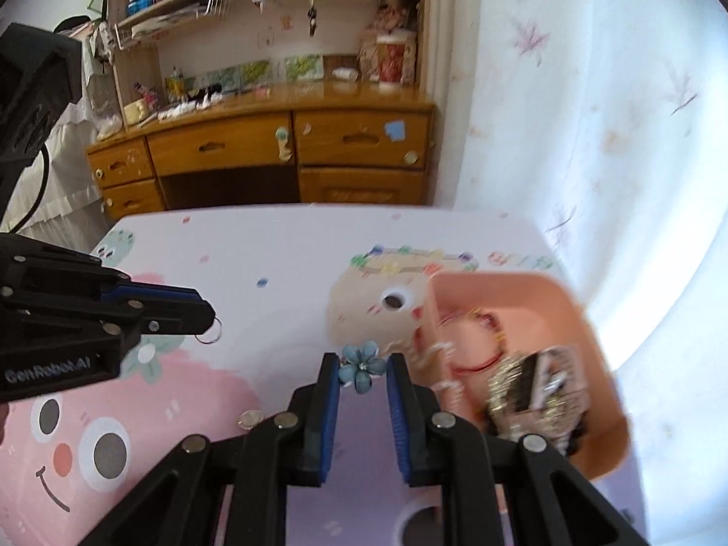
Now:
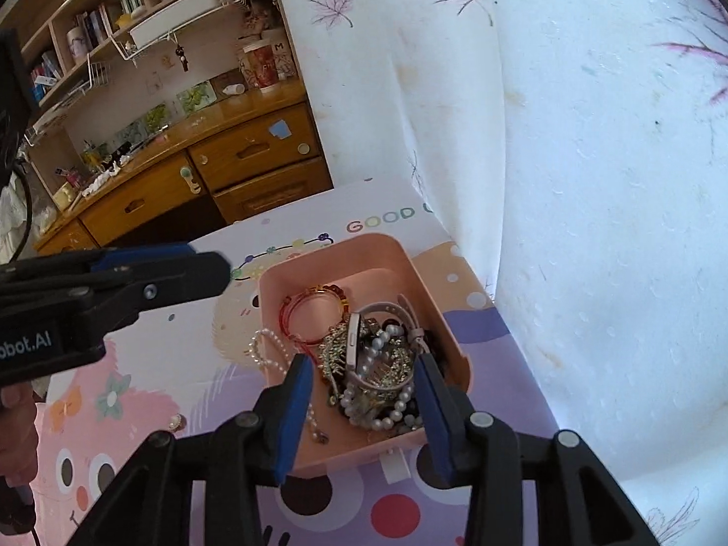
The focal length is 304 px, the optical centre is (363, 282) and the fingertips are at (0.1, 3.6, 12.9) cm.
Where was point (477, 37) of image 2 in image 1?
[677, 139]
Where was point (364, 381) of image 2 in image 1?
[537, 425]
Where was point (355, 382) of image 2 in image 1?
[528, 425]
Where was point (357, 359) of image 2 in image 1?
[539, 402]
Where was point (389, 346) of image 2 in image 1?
[553, 394]
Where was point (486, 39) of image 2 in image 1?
[681, 144]
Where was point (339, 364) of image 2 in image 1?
[507, 401]
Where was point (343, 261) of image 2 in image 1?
[499, 292]
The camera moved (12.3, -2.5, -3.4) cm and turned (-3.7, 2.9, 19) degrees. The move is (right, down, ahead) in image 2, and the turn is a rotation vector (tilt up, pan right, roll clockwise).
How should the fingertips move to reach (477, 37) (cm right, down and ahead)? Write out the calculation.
In image 1: (677, 139)
Lens distortion: too large to triangulate
Depth ≈ 16.4 cm
Right of the camera ≈ 8.7 cm
Down from the camera ≈ -18.8 cm
From the fingertips = (right, down, depth) - fingertips = (8.7, -18.8, 16.4) - (0.1, 3.6, 12.9) = (8.6, -22.4, 3.5) cm
If I closed now, would that point be between the fingertips? no
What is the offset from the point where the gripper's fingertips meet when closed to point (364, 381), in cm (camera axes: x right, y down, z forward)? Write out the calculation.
In image 1: (537, 425)
Lens distortion: too large to triangulate
Depth ≈ 19.8 cm
Right of the camera ≈ 0.1 cm
Down from the camera ≈ 6.7 cm
From the fingertips = (right, down, depth) - fingertips = (0.1, 6.7, 19.8) - (0.1, 3.6, 12.9) = (0.0, 3.1, 6.9) cm
If I closed now, would that point be between the fingertips? no
